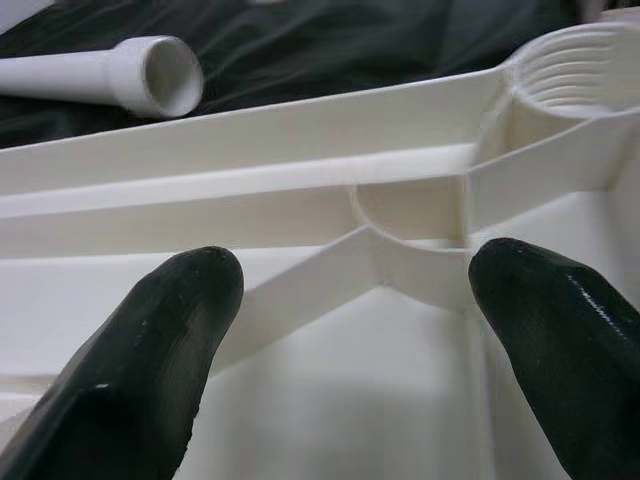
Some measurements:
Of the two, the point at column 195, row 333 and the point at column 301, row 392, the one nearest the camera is the point at column 195, row 333.
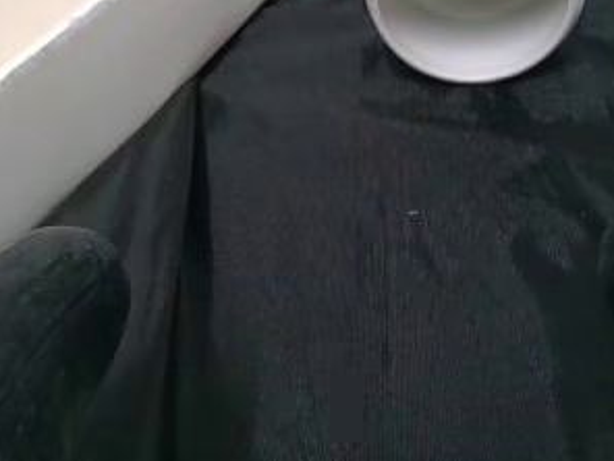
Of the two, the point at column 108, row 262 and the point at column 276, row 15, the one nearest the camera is the point at column 108, row 262.
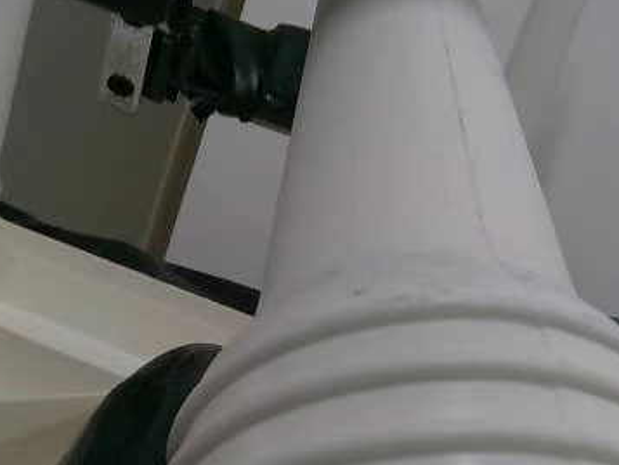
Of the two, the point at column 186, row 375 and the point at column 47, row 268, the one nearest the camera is the point at column 186, row 375.
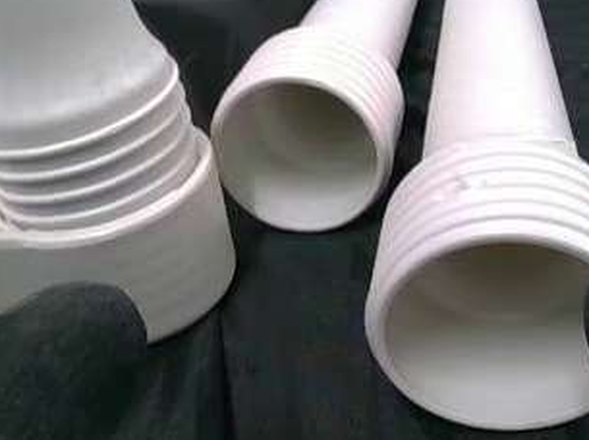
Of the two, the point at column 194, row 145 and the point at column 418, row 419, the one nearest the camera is the point at column 418, row 419.
